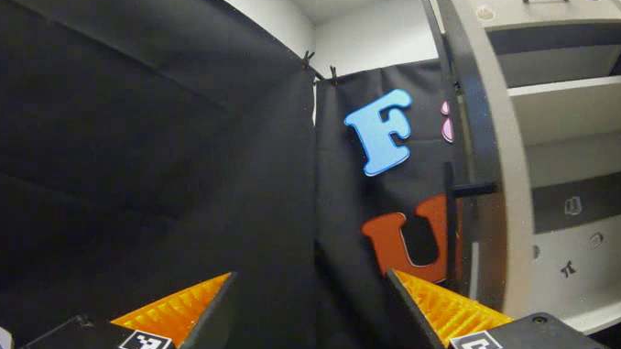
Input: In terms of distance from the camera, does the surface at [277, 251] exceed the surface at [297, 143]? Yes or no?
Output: no
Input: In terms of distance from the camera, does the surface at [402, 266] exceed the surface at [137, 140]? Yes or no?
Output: yes
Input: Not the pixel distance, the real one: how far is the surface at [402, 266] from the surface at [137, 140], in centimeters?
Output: 80.9 cm
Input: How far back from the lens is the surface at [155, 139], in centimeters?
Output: 55.1 cm
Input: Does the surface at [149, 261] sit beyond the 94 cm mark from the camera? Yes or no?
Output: no
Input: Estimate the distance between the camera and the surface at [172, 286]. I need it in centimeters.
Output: 53.7 cm
